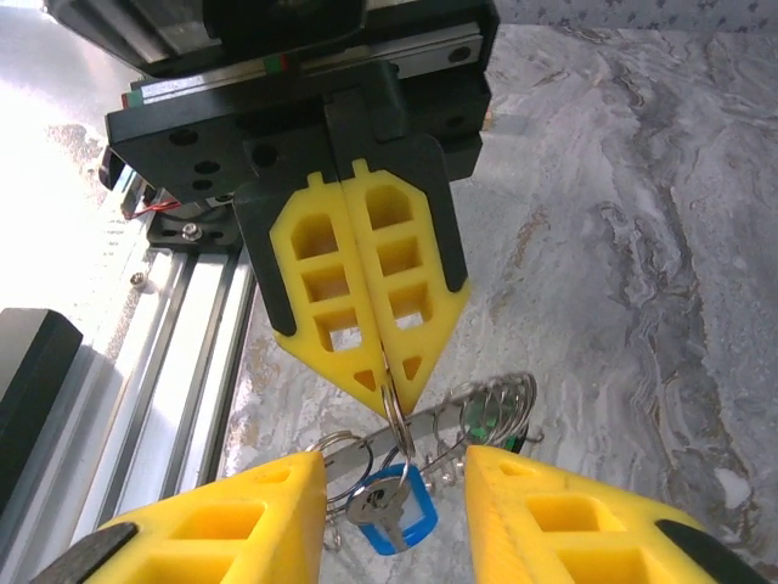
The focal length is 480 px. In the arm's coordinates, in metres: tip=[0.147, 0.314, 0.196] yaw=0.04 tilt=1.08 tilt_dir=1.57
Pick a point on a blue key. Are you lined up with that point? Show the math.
Blue key: at (395, 514)
Going straight down, the gripper lands at: (386, 516)
Offset right in the image ≈ 0.003 m
Offset up in the image ≈ 0.001 m
Image right, in the arm's axes = (cos(yaw), sin(yaw)) = (cos(0.04), sin(0.04)) = (0.999, 0.040)
Image up, in the arm's axes = (-sin(yaw), cos(yaw)) = (-0.040, 0.999)
Move = offset right * image right + offset up * image up = 0.003 * (0.999, 0.040) + 0.001 * (-0.040, 0.999) = (0.003, 0.001) m
Target = tip + move = (0.147, 0.314) + (0.003, 0.001) = (0.150, 0.315) m
Length of the move = sqrt(0.003^2 + 0.001^2) = 0.003 m
Lined up (within 0.02 m)? 0.003 < 0.02, so yes
